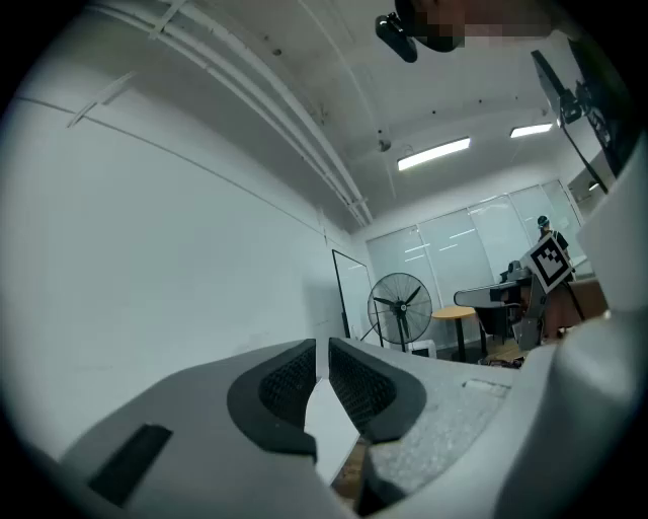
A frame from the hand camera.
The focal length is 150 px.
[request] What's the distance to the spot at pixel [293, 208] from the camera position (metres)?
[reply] About 1.73 meters.
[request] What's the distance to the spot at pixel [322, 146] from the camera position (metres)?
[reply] About 1.48 meters.
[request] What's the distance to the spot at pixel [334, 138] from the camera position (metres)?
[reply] About 2.23 meters.
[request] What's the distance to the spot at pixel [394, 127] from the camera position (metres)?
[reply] About 2.02 meters.
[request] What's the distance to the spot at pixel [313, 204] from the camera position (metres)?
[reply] About 2.26 meters.
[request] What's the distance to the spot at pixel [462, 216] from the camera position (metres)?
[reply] About 2.38 meters.
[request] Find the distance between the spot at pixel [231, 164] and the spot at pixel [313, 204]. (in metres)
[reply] About 1.35 meters.
